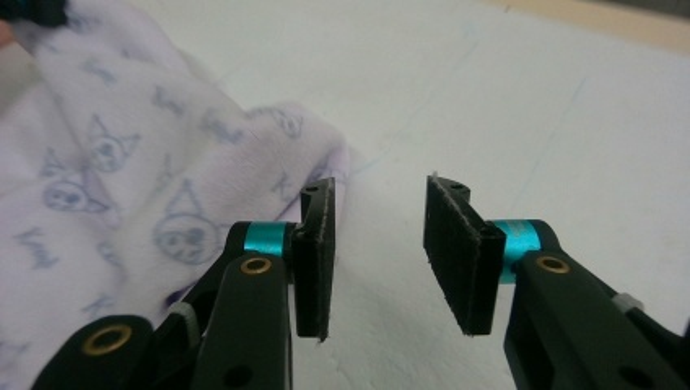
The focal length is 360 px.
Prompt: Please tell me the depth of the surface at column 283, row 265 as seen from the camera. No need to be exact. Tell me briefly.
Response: 70mm, roughly.

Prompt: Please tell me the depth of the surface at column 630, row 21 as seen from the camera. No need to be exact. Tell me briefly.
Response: 263mm, roughly.

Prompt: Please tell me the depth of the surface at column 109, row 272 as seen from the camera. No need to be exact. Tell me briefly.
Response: 152mm, roughly.

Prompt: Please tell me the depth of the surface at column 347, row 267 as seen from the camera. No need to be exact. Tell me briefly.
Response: 163mm, roughly.

